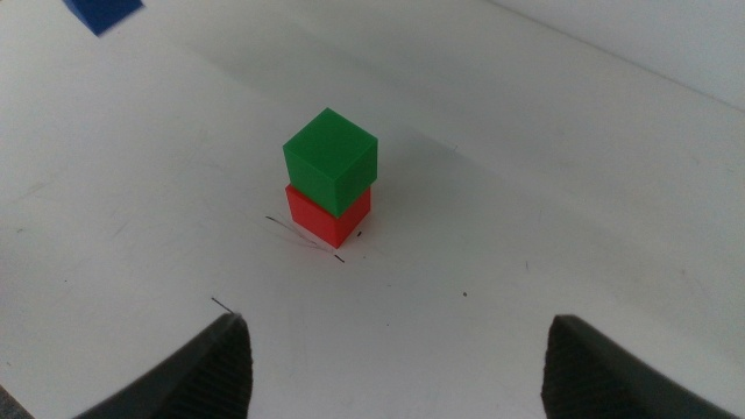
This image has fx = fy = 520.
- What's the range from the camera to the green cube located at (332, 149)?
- ~14.7 inches
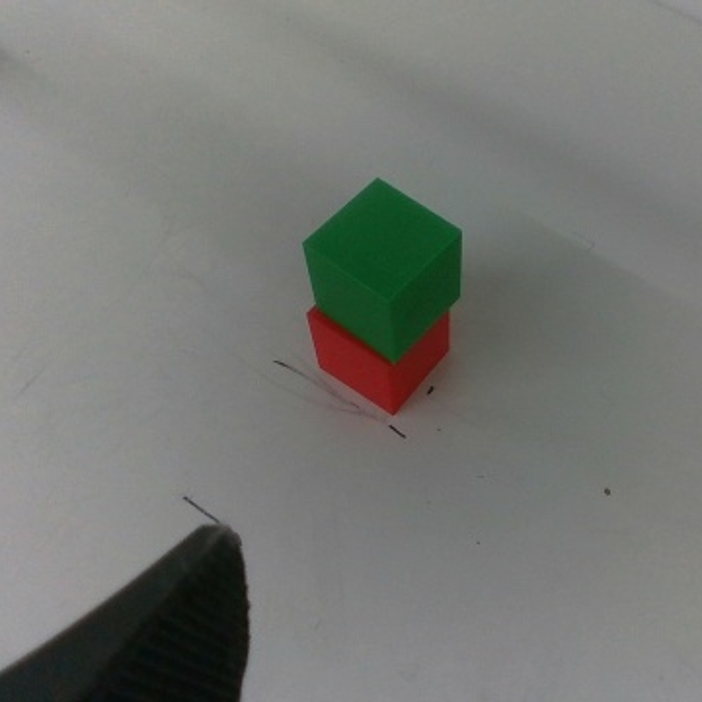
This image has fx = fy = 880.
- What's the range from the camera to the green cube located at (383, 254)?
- ~14.6 inches
